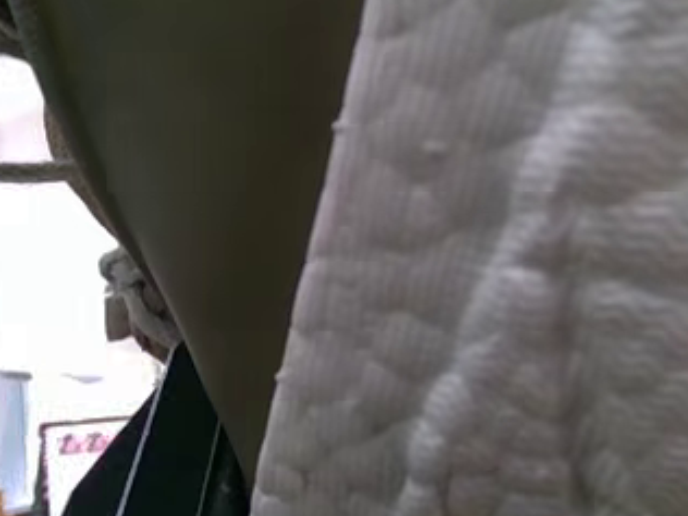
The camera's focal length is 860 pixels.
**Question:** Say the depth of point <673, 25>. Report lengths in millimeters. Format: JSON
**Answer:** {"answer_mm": 63}

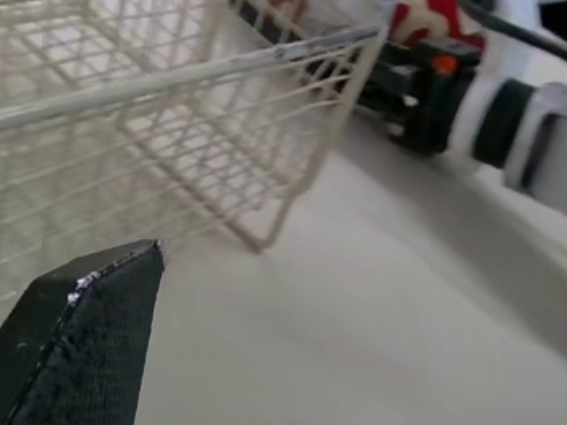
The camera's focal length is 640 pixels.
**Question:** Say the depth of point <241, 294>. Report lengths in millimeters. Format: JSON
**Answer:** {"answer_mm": 254}

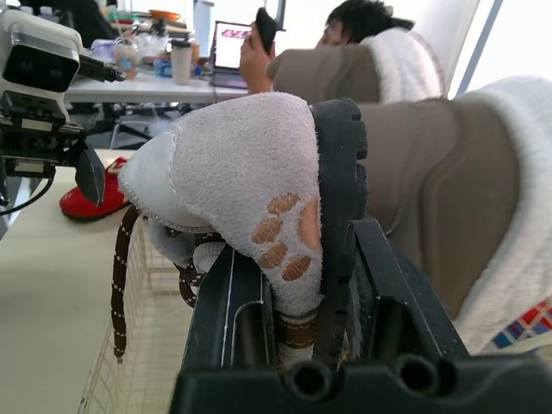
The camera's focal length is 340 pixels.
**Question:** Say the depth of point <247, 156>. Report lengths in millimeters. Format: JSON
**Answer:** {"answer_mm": 67}

